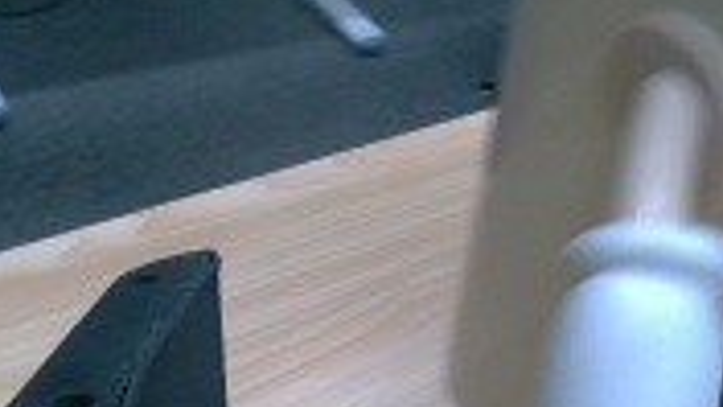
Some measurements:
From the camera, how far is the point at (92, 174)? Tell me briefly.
Looks like 1426 millimeters.

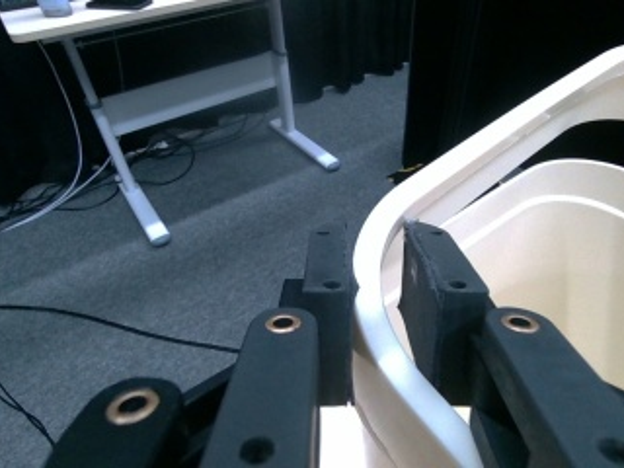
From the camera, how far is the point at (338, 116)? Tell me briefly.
Looks like 2127 millimeters.

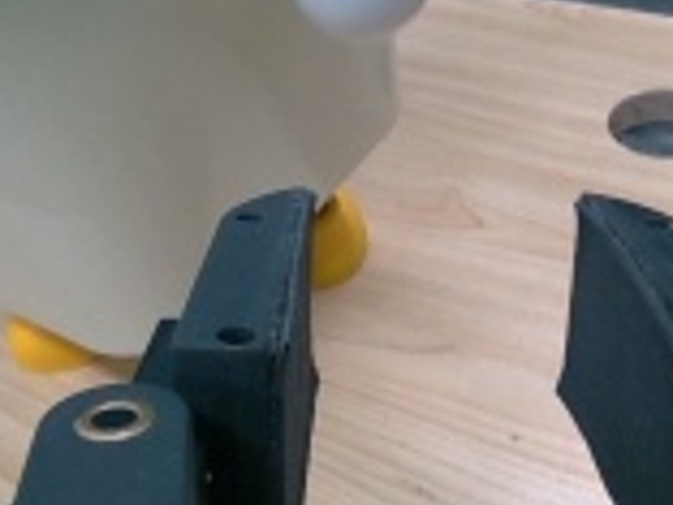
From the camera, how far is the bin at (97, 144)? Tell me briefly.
Looks like 217 millimeters.

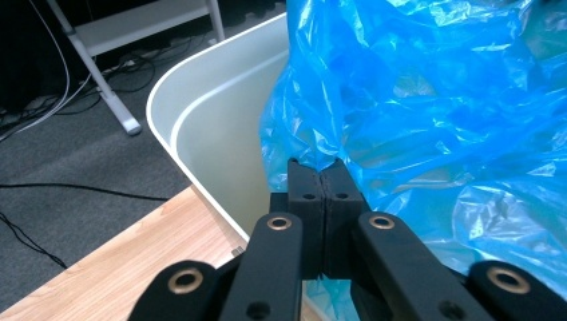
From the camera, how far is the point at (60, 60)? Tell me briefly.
Looks like 1517 millimeters.

